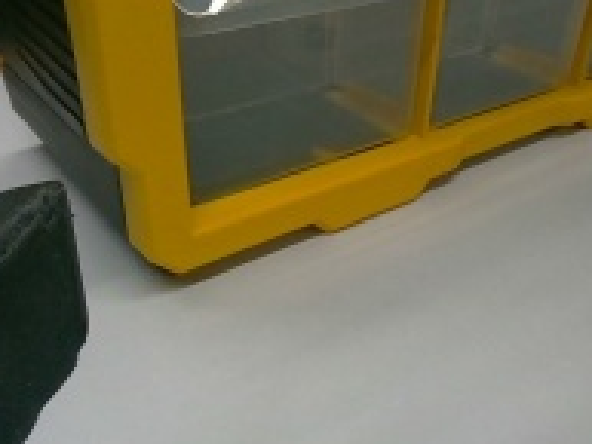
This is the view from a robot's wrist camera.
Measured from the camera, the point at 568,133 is 36.5 centimeters away.
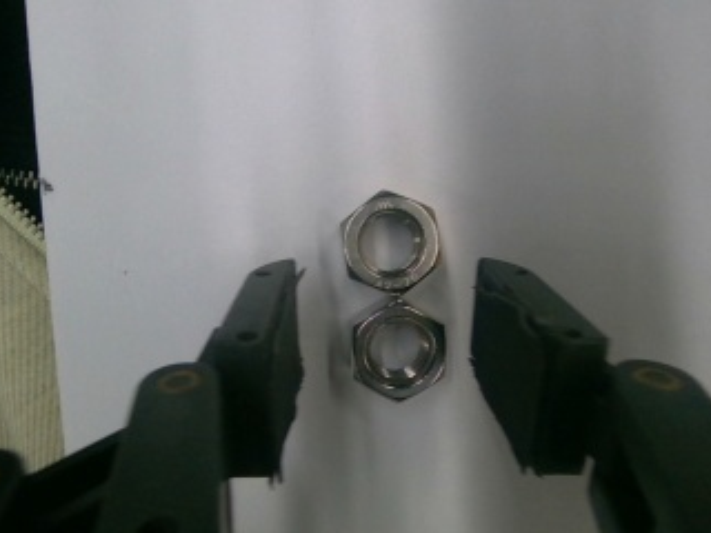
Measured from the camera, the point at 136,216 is 11.4 centimeters away.
